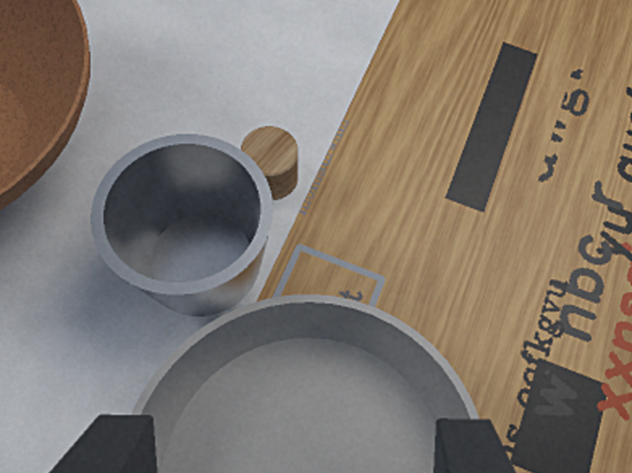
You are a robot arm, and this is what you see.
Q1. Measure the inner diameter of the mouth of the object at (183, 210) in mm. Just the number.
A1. 60

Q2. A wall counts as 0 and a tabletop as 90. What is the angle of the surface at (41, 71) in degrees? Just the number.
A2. 48

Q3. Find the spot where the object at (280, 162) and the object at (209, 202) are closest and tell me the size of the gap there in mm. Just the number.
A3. 11

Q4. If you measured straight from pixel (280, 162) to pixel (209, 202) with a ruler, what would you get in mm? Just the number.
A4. 38

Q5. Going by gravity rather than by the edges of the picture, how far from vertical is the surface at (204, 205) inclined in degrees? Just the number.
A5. 9

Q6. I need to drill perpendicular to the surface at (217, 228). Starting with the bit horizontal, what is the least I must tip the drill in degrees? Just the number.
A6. 90

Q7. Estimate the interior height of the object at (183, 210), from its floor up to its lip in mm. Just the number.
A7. 52

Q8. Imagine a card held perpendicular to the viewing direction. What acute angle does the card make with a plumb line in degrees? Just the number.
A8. 67

